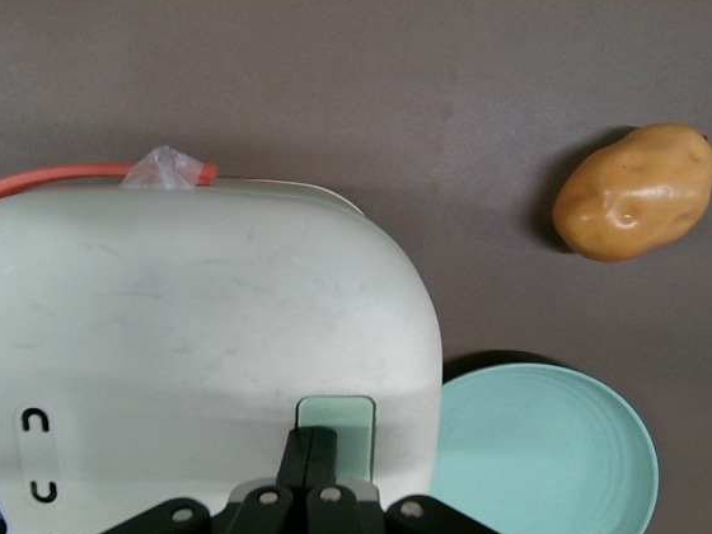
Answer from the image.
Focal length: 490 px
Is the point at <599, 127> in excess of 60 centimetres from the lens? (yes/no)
No.
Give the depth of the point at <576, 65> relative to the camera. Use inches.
12.0 inches.
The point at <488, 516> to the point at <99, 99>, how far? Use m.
0.403 metres.
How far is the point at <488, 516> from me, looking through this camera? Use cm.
36.8 centimetres.
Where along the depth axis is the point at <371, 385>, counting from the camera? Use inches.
6.0 inches.
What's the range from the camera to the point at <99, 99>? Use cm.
31.2 centimetres.
